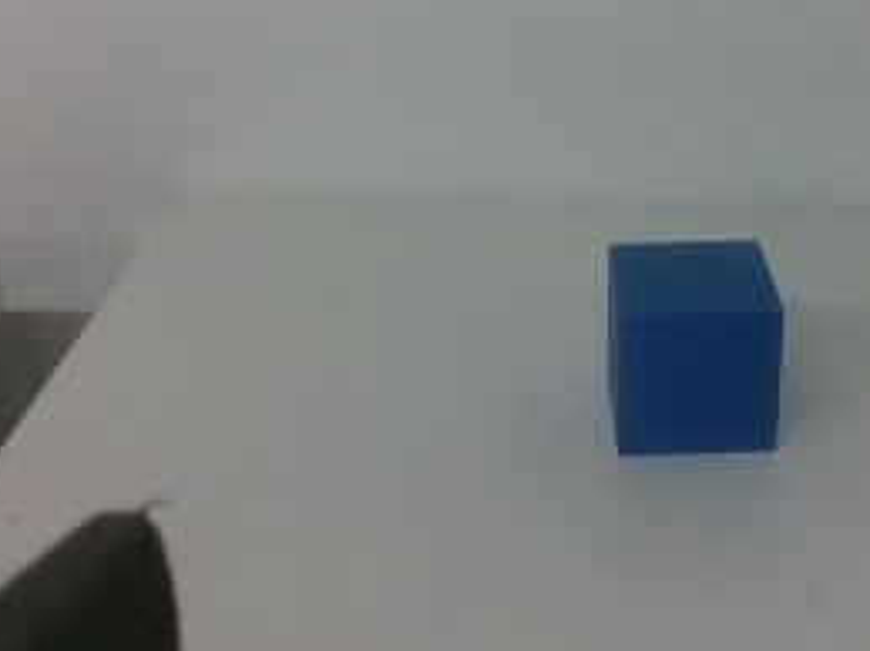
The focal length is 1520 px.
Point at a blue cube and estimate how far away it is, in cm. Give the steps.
Pixel: (693, 290)
Edge pixels: (695, 243), (695, 451)
Size in pixels = 451 - 243 = 208 px
Physical size ≈ 6.5 cm
Depth = focal length * physical size / size in pixels = 1520 * 6.5 / 208 = 47.5 cm
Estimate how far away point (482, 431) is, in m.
0.481
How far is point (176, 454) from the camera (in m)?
0.470
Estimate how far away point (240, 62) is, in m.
0.615
